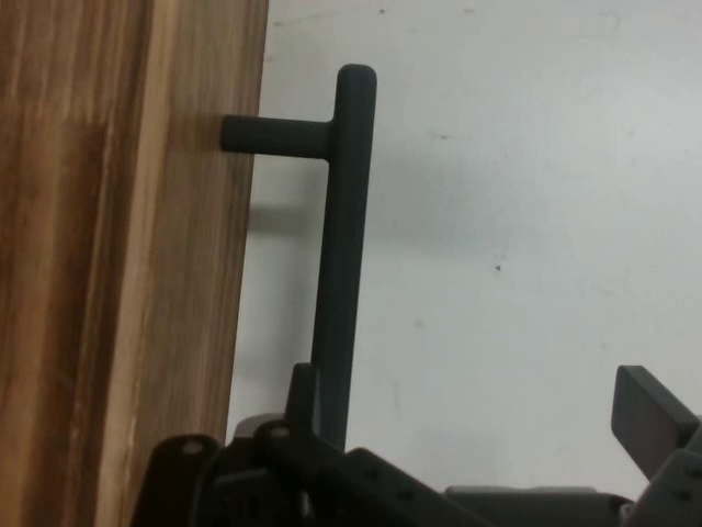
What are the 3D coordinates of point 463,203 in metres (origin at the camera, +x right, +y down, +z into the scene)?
(0.051, -0.027, 0.303)

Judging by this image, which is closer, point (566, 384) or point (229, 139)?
point (229, 139)

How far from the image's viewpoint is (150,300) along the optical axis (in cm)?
18.7

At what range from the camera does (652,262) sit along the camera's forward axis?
29.4 centimetres

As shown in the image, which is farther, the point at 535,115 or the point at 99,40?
the point at 535,115

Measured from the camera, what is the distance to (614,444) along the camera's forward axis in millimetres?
287

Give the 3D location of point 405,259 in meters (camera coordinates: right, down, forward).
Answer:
(0.024, -0.001, 0.303)

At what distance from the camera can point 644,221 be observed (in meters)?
0.296

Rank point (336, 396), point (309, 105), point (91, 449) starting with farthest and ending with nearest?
point (309, 105), point (336, 396), point (91, 449)

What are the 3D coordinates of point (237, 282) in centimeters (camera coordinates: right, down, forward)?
(-5.1, 0.9, 29.5)

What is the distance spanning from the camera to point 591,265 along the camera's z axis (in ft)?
0.969

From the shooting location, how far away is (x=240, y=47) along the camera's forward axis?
0.267 meters

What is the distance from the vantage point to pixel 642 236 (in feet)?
0.968

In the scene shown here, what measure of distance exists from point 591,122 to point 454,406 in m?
0.142

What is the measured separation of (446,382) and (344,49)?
16.2cm

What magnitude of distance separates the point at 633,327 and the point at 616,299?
0.014 meters

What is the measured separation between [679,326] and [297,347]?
0.549 ft

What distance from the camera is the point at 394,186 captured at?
0.306m

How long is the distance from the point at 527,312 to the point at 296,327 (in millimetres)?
104

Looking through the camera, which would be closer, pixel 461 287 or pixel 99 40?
pixel 99 40

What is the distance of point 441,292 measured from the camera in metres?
0.300

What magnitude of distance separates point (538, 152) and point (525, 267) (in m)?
0.053

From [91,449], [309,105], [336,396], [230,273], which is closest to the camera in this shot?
[91,449]
